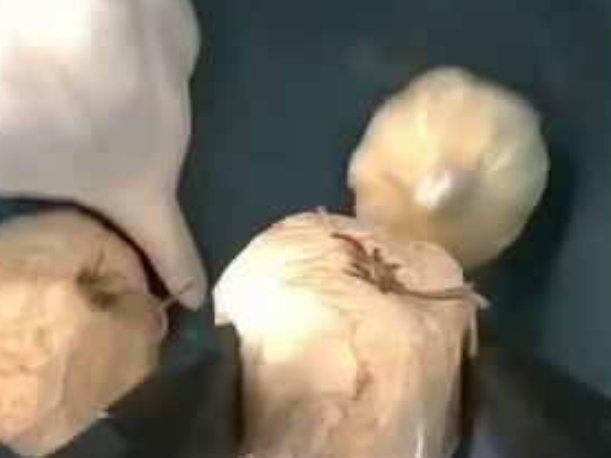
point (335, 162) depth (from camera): 14.5 centimetres
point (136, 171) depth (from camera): 12.1 centimetres
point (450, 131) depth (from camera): 11.9 centimetres
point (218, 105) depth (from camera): 14.7 centimetres
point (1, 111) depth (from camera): 10.3 centimetres
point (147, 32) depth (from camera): 11.2 centimetres
